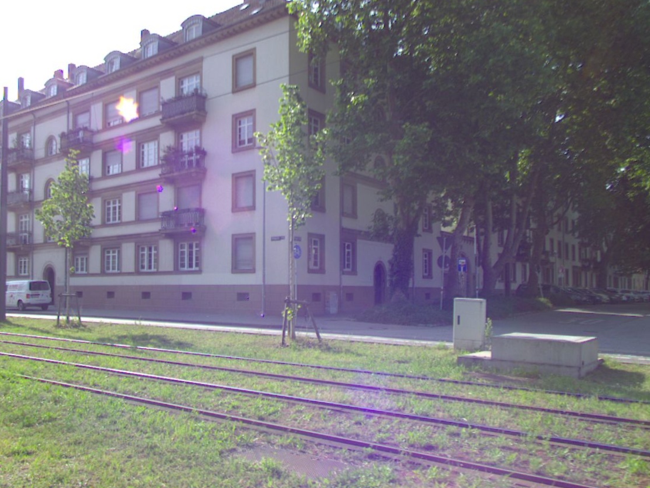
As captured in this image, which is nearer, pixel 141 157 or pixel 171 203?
pixel 171 203

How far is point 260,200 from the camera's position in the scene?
98.4 ft

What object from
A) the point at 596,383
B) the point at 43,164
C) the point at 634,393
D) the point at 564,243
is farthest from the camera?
the point at 564,243

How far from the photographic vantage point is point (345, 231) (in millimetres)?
33379

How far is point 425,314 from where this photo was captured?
25.2 m

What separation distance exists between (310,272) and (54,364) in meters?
20.0

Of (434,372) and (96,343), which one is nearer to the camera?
(434,372)

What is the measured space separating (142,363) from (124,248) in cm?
2626

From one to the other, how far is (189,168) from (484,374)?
26.7 metres

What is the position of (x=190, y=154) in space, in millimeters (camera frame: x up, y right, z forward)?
(4887, -7457, 32034)

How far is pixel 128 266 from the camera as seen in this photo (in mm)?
35437

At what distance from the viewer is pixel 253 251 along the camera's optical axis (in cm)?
3008

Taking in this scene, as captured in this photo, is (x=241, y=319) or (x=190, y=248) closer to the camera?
(x=241, y=319)

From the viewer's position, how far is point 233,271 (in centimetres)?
3070

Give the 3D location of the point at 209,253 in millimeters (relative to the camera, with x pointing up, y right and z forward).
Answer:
(-481, -6382, 31714)

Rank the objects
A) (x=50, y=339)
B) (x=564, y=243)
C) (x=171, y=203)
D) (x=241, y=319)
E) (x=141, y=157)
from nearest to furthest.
(x=50, y=339) → (x=241, y=319) → (x=171, y=203) → (x=141, y=157) → (x=564, y=243)

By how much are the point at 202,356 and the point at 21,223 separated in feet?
123

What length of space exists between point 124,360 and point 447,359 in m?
6.62

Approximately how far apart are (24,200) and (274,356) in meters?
36.7

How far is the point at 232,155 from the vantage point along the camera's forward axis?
31.2 m

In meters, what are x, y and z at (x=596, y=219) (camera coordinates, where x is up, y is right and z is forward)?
(2.21, 26.27, 63.51)

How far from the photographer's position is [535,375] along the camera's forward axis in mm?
10397

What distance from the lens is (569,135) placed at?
35.3m
